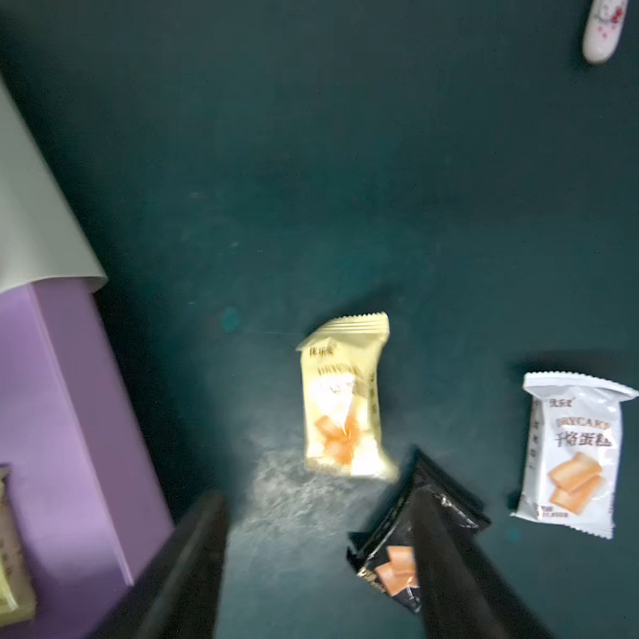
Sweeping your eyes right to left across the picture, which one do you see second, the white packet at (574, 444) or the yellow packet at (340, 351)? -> The yellow packet
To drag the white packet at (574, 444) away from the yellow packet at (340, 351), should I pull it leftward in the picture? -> No
